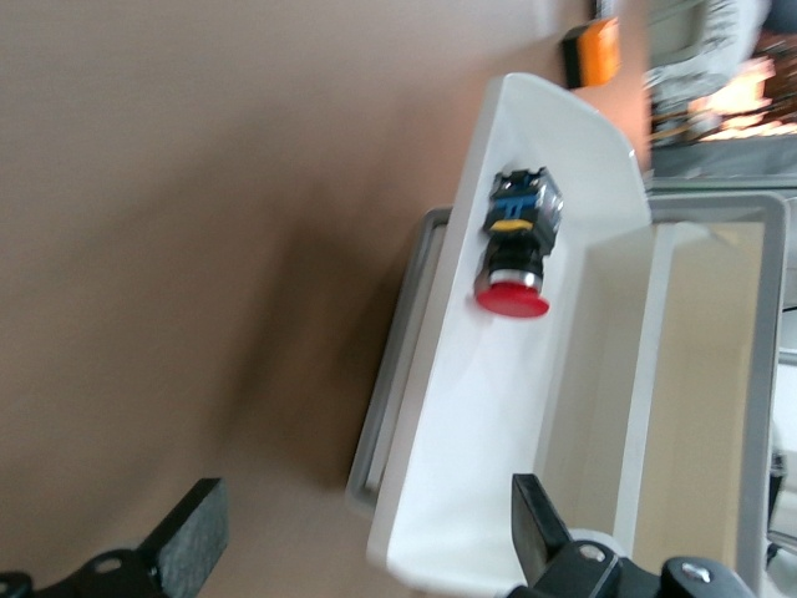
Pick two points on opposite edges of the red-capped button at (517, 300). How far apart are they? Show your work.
True span ≈ 4.0 cm
Opposite edges: (476, 300), (543, 300)
Span in the image = 543 − 476 = 67 px
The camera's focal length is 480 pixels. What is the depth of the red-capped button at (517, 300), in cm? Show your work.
Distance = focal length × true span / span in the image = 480 × 4.0 / 67 = 28.7 cm
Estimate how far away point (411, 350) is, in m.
0.431
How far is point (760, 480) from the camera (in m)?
0.273
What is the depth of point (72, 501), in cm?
24.1
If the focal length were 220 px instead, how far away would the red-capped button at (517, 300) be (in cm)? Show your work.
Distance = focal length × true span / span in the image = 220 × 4.0 / 67 = 13.1 cm
